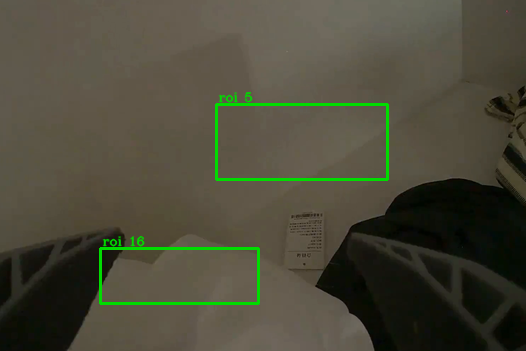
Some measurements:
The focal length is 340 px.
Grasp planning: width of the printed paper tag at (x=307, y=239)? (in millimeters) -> About 52 mm across.
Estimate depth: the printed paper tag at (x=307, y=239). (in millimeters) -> Close to 455 mm.
